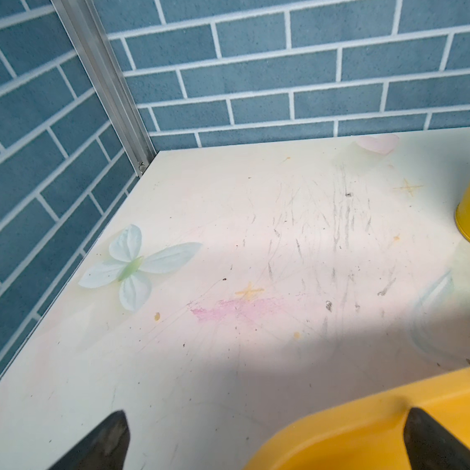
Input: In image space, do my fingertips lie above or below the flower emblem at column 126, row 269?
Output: below
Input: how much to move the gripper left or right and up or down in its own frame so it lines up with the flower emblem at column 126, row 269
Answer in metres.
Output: left 0.134m / down 0.046m
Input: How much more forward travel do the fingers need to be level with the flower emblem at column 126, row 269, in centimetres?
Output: 17.2cm
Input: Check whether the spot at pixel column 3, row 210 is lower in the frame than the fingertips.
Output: no
